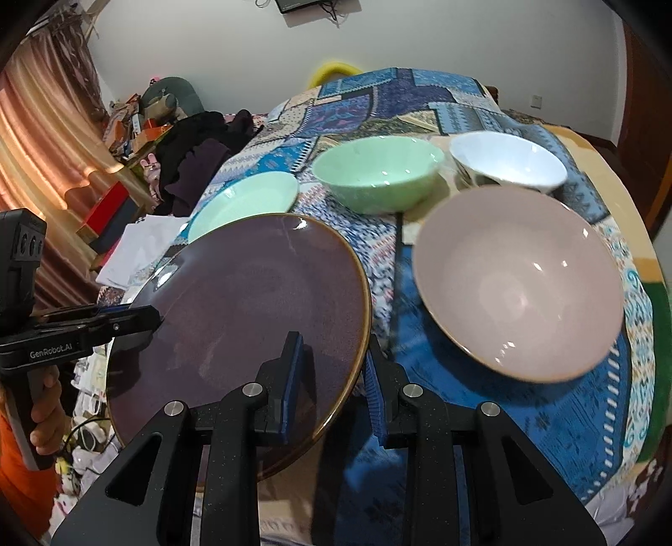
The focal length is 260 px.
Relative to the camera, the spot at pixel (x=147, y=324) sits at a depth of 6.2 inches.
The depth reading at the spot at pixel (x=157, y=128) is 43.6 inches.
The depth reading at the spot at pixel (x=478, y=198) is 6.7 inches.
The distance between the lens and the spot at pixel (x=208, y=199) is 21.6 inches.
